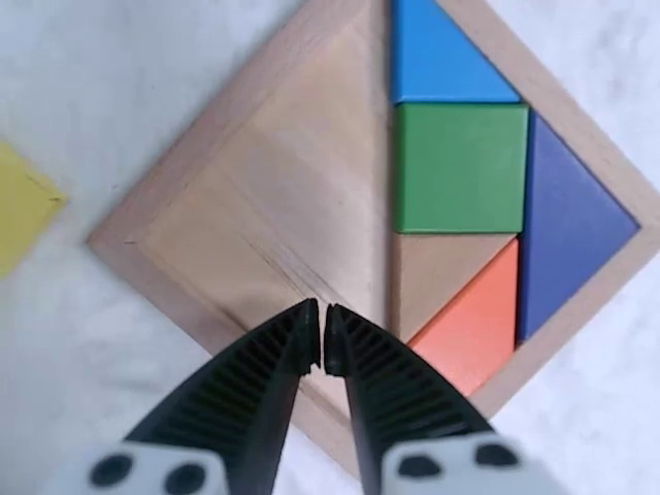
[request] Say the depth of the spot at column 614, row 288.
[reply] 0.136 meters.
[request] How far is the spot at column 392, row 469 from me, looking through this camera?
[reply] 0.072 meters.
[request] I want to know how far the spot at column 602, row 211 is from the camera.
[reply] 0.133 meters.
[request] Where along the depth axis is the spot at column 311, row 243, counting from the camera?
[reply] 0.135 meters.
